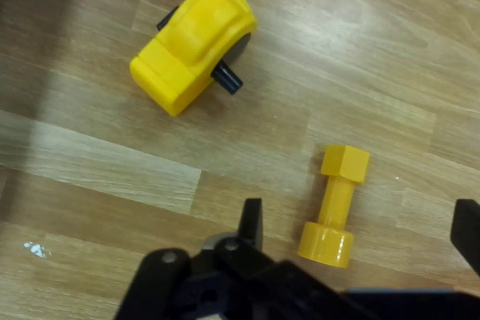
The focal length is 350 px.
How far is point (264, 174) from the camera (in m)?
0.212
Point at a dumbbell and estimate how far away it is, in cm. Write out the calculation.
Pixel: (337, 201)
Edge pixels: (321, 262), (352, 146)
Size in the image = sqrt((352 - 321)^2 + (262 - 146)^2) = 120 px
Physical size: about 6.7 cm
Distance = focal length * physical size / size in the image = 350 * 6.7 / 120 = 19.5 cm
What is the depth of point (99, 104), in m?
0.192
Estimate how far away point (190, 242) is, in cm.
20.1
